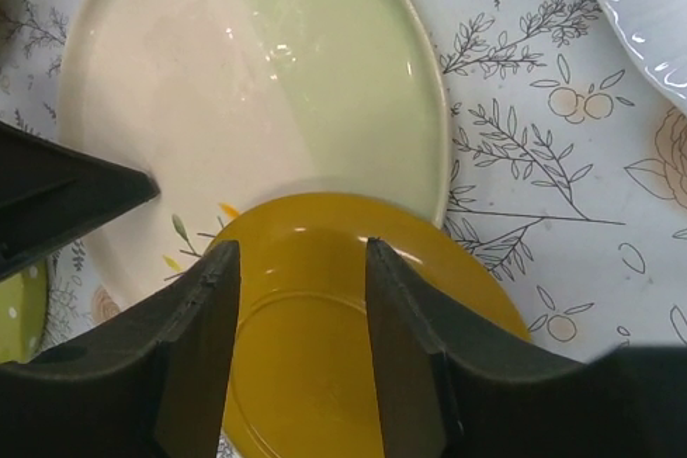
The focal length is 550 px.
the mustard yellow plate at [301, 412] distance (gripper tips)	9.5 cm
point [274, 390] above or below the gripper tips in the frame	below
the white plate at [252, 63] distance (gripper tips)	11.0 cm
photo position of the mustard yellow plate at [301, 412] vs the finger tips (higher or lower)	lower
